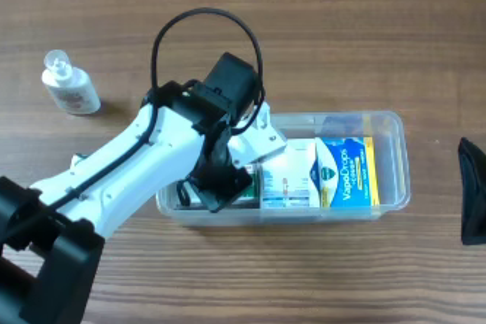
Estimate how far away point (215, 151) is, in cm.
64.3
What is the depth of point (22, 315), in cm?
46.1
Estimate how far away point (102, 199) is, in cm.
49.7
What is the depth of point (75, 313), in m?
0.48
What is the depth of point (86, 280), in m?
0.47
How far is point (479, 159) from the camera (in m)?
0.48
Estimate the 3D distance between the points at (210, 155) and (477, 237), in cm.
26.6
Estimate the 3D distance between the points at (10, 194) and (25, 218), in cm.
2.9
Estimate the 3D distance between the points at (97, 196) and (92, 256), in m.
0.06
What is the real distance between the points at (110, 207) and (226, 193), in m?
0.30
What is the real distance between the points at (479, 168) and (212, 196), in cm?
37.9
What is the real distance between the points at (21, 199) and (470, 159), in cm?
32.5
